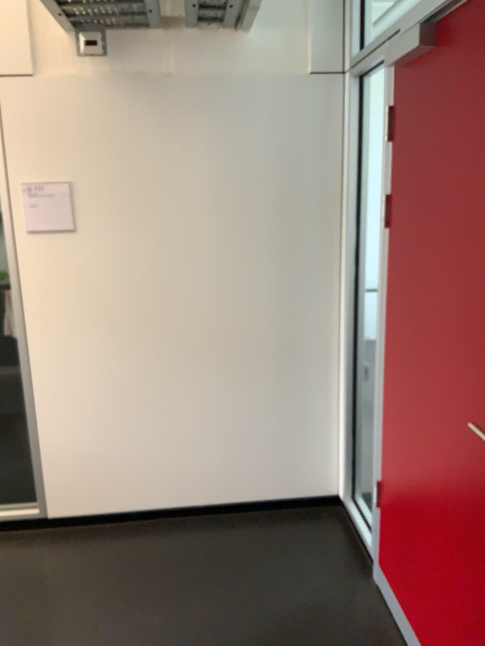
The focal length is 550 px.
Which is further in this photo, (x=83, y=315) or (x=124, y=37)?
(x=83, y=315)

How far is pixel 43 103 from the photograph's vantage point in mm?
2355

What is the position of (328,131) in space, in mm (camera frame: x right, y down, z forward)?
(399, -849, 2506)

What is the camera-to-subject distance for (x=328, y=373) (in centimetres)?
276

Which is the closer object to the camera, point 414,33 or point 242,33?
point 414,33

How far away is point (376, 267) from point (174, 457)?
1.38m

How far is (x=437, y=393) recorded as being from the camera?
1630 mm

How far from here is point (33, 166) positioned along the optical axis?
240 centimetres

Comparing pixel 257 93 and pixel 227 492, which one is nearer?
pixel 257 93

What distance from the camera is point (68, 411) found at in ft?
8.72

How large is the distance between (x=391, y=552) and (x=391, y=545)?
0.03 m

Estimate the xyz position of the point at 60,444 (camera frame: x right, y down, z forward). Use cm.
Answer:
(-89, 63, 269)

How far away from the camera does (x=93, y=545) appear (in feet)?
8.58

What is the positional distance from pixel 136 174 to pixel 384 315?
126cm

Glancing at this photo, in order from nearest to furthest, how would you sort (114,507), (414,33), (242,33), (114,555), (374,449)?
(414,33) → (374,449) → (242,33) → (114,555) → (114,507)

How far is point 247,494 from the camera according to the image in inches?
113

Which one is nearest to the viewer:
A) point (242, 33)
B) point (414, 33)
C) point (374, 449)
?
point (414, 33)

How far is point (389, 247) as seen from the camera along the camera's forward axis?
190 cm

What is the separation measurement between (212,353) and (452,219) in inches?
57.2

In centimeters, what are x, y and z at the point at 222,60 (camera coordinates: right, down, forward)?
(-8, -113, 240)

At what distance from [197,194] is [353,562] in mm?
1804

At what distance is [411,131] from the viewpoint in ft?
5.64

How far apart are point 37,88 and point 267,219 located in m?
1.15
